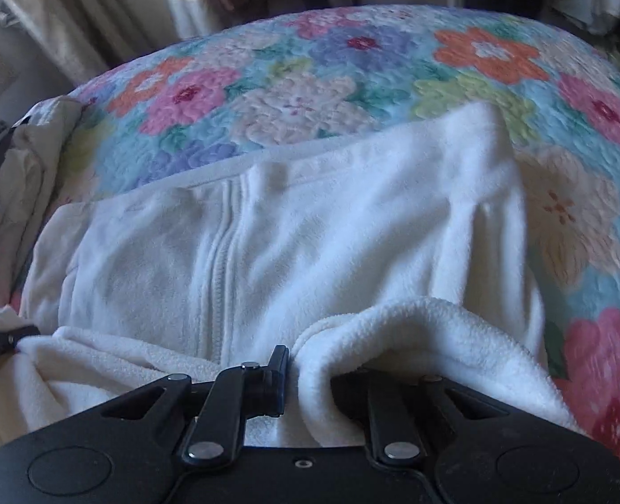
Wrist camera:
white fleece jacket (x, y): (306,237)
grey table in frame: no
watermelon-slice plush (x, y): not found
